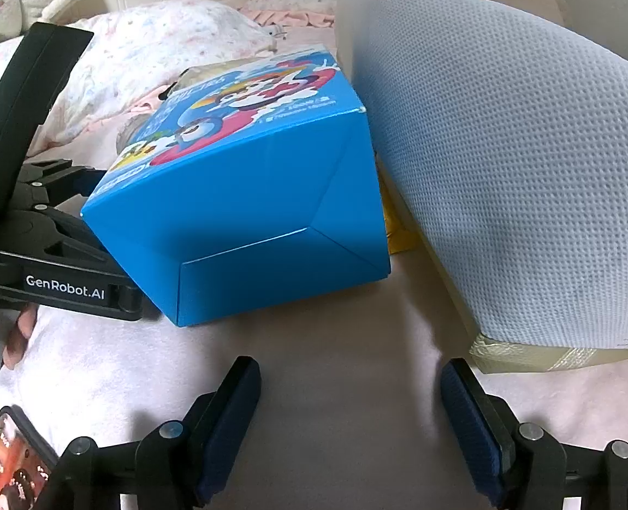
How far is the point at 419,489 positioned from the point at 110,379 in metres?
0.132

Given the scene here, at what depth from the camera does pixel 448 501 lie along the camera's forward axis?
0.078 metres

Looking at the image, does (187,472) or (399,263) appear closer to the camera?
(187,472)

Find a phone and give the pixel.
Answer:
[5, 494]

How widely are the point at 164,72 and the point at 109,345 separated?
0.325 m

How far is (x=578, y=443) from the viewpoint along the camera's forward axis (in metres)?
0.083

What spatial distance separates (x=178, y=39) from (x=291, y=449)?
47.5 cm

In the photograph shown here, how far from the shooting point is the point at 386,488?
0.085 meters

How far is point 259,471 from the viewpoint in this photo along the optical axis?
0.308 feet

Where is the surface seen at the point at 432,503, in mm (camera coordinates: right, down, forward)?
(35, 77, 79)

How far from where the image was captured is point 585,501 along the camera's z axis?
0.046m

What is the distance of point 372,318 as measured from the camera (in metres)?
0.131

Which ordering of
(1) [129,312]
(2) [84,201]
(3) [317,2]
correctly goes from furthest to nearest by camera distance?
(3) [317,2] → (2) [84,201] → (1) [129,312]

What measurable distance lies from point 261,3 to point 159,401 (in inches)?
32.00

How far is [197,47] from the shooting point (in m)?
0.349

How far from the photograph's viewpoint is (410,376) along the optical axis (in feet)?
0.366

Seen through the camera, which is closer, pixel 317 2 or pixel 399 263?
pixel 399 263

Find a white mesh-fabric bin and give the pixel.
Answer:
(535, 161)

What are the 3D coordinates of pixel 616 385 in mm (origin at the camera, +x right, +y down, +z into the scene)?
(131, 55, 94)
